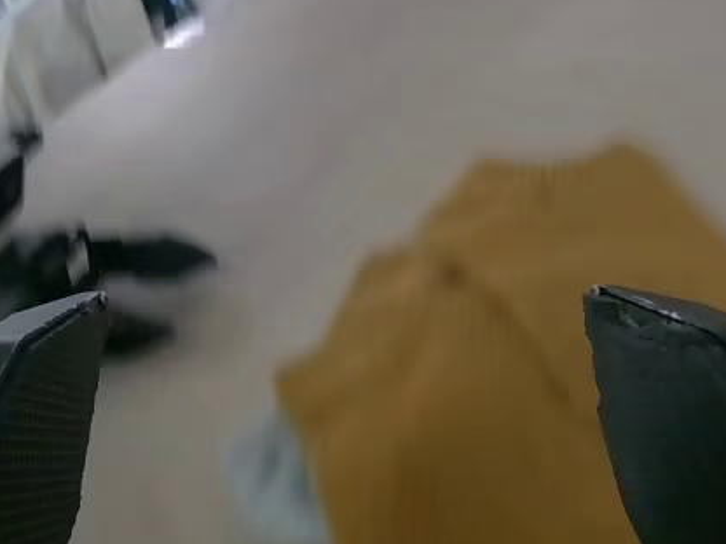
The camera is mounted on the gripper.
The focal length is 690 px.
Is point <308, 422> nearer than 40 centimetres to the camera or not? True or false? True.
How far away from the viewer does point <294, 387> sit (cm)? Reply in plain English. The distance between the lens and point <294, 387> is 24.0 centimetres.
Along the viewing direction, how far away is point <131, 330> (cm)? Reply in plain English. The distance from the camera to point <131, 330> is 33.3 centimetres.
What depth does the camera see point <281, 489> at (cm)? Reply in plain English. The range from the camera to point <281, 489> is 22.9 centimetres.
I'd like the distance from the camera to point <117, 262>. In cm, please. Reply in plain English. In this image, the depth of point <117, 262> is roughly 31.7 centimetres.
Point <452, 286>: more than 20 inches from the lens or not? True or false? False.
